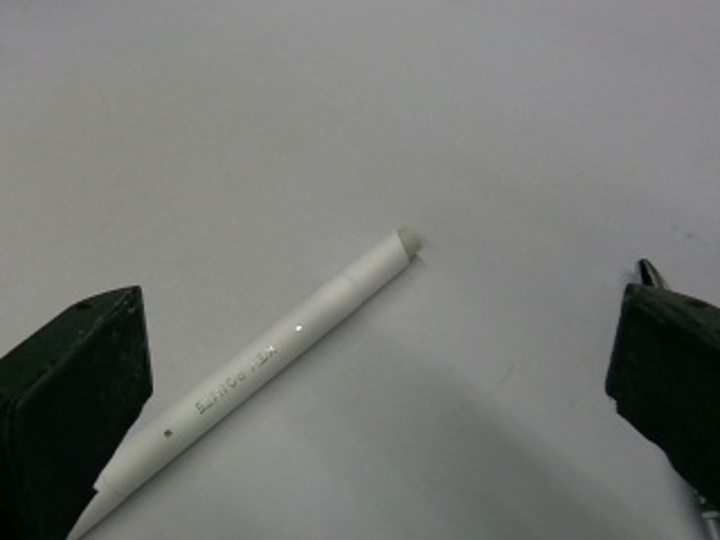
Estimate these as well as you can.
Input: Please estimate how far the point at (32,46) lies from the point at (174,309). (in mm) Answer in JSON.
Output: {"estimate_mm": 217}
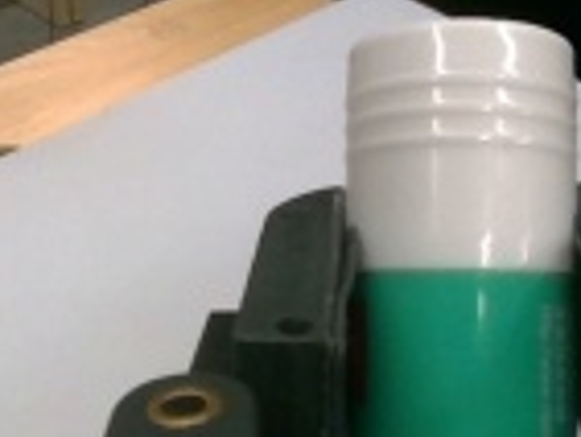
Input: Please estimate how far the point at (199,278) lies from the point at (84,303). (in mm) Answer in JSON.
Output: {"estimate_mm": 44}
